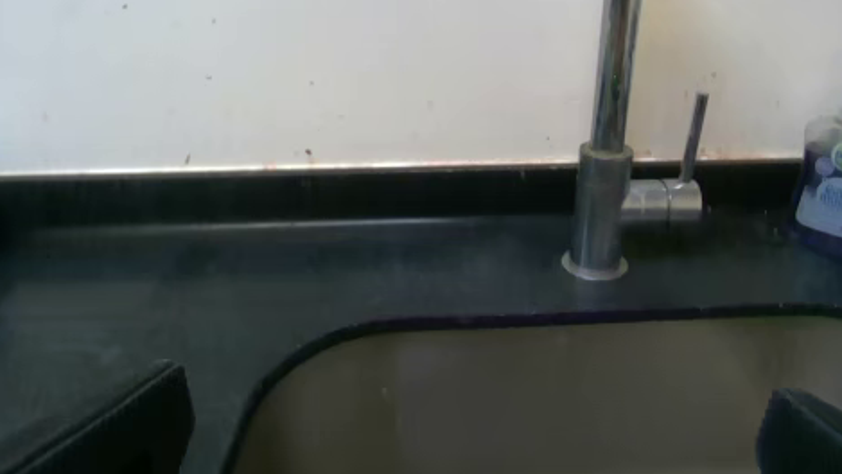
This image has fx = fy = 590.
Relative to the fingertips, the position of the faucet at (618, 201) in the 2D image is higher.
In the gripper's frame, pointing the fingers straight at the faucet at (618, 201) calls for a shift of 10 cm to the right and 12 cm down.
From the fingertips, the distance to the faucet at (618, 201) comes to 34 cm.
